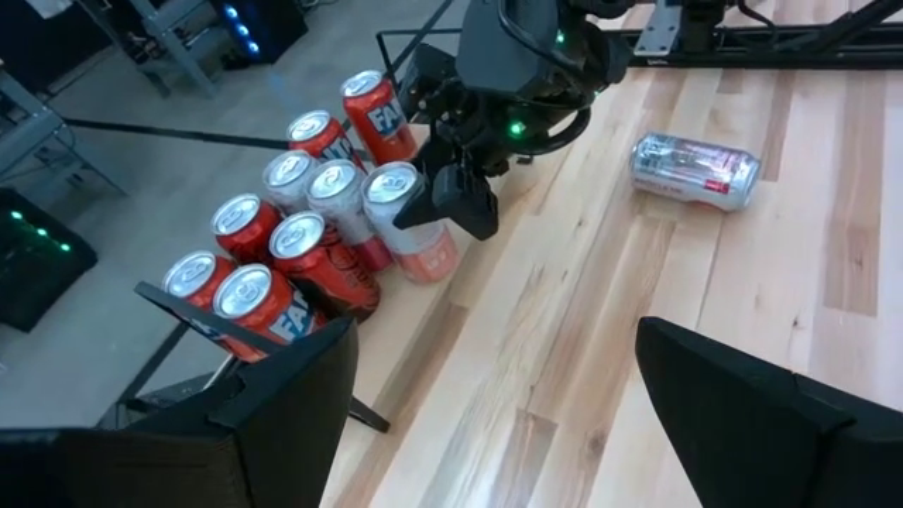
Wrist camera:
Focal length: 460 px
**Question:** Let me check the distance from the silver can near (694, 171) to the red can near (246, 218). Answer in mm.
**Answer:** The segment joining the silver can near (694, 171) and the red can near (246, 218) has a length of 460 mm.

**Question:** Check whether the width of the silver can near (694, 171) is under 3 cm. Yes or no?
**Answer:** no

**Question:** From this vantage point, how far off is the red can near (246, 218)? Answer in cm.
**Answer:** From the lens, the red can near (246, 218) is about 44.4 cm away.

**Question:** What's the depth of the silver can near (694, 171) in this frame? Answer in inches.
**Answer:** In camera coordinates, the silver can near (694, 171) has a depth of 18.9 in.

